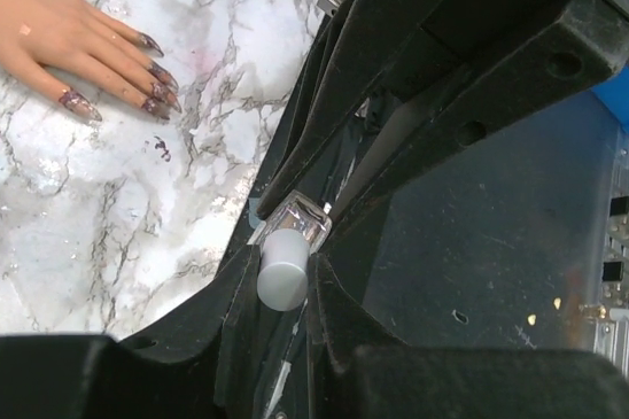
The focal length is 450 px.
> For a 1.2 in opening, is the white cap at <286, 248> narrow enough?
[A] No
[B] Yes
[B] Yes
